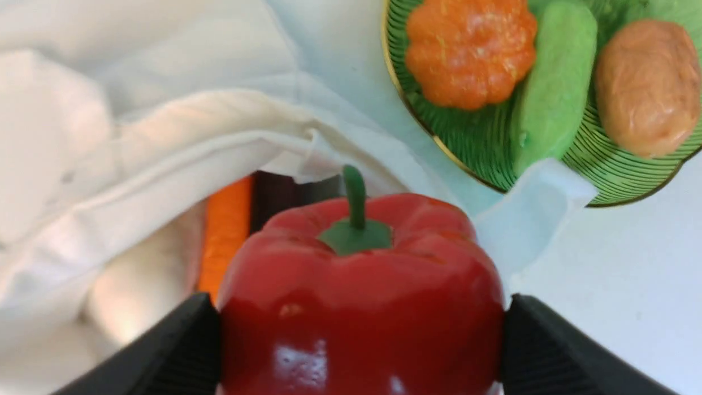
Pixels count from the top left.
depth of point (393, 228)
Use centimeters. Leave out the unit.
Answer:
12.6
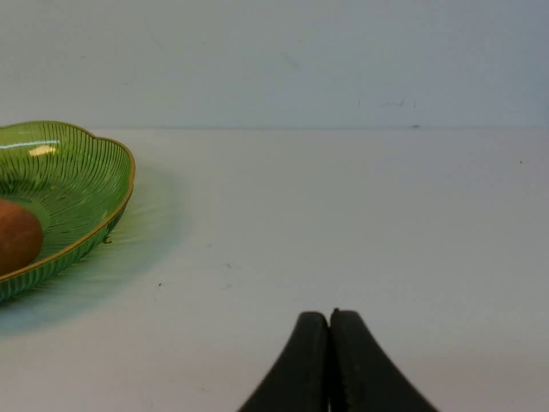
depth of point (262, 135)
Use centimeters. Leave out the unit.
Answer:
57.9
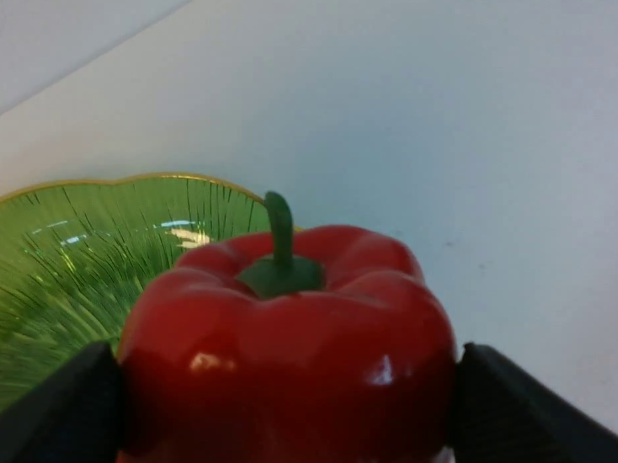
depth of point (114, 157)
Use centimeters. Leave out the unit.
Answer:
33.8
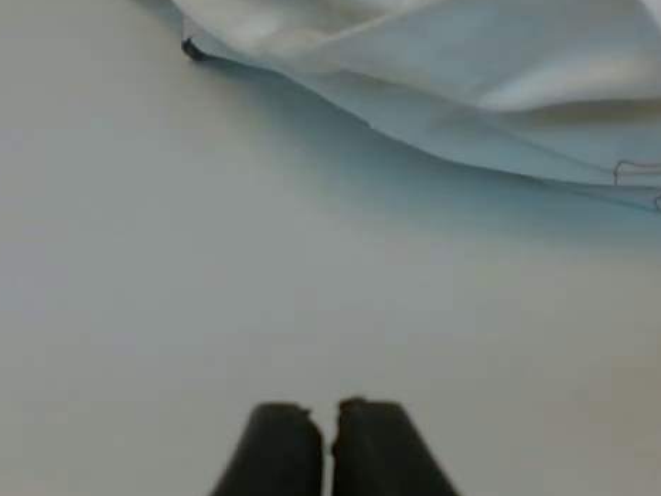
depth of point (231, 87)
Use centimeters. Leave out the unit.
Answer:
38.9
